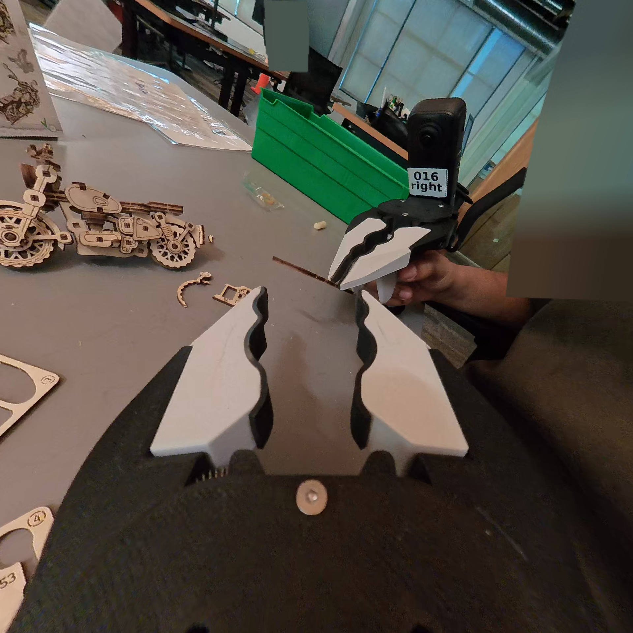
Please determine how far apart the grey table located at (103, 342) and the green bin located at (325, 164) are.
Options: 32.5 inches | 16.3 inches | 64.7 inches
16.3 inches
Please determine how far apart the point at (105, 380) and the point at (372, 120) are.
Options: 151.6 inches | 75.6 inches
75.6 inches
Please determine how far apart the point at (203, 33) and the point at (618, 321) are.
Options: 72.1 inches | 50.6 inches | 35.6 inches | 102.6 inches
102.6 inches
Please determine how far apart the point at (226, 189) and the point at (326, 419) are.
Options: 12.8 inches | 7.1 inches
12.8 inches
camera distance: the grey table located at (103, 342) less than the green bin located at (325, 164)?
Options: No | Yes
Yes
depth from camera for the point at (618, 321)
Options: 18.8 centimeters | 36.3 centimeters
18.8 centimeters
